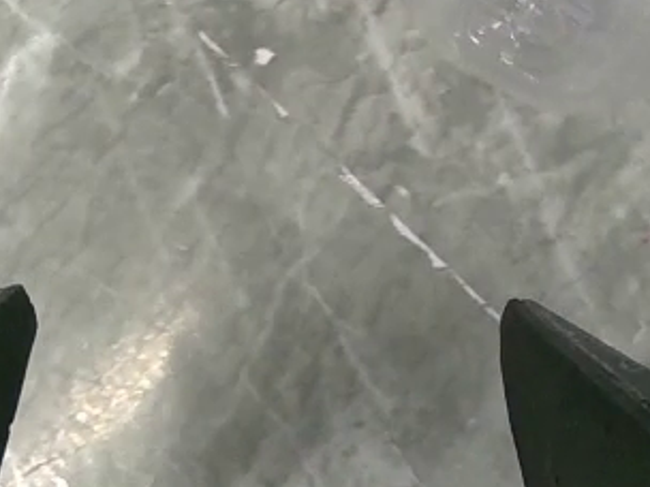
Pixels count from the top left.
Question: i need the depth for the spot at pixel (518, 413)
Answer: about 5.5 in

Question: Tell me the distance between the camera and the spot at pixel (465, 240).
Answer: about 10.2 in

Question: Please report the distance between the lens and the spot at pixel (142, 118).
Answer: about 10.2 in

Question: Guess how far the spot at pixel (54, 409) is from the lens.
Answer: about 9.7 in

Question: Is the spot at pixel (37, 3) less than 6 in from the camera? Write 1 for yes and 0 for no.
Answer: 0

